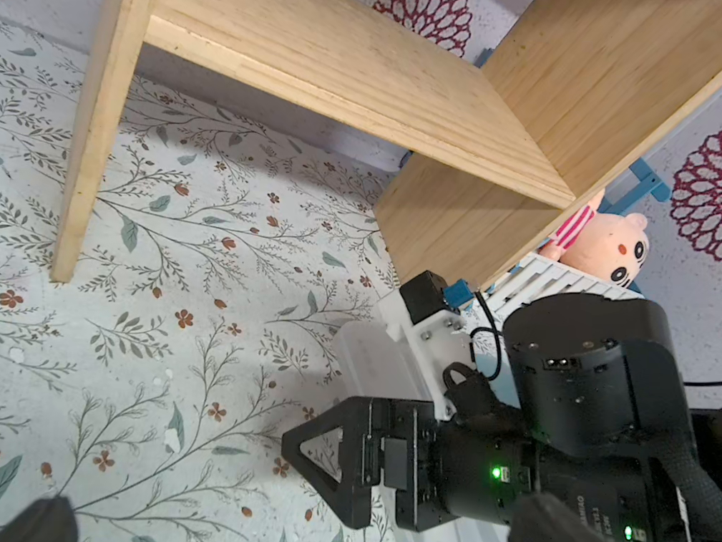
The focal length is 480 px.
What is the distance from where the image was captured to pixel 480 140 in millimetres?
404

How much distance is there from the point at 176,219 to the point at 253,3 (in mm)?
205

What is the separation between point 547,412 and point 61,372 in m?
0.293

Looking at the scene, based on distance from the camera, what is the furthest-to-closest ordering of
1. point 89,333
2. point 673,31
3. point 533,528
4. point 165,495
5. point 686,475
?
point 673,31 > point 89,333 > point 165,495 > point 686,475 > point 533,528

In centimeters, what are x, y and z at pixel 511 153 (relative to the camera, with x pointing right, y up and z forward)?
(12.6, 9.6, 42.8)

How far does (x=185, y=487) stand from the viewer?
0.310 meters

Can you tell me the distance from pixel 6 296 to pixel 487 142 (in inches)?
15.02

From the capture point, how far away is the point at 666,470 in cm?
24.8

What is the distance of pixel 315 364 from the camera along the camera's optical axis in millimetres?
436

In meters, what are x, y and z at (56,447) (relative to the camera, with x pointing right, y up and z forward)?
(-0.186, -0.101, 0.277)

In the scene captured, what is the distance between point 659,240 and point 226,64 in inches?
32.34

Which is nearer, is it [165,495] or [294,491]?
[165,495]

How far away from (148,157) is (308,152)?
231 millimetres

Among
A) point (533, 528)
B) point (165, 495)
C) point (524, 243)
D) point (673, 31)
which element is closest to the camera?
point (533, 528)

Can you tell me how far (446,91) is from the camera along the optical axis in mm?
439

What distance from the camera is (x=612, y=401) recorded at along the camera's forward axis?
0.753 feet

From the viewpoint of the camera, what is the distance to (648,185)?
767mm

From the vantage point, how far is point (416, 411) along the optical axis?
289 millimetres

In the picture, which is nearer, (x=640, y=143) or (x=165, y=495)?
(x=165, y=495)

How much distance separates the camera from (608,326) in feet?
0.769

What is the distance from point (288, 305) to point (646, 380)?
30.3cm

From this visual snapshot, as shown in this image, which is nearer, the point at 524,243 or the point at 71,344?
the point at 71,344

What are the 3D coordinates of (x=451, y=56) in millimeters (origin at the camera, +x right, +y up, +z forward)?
(92, 215, 517)
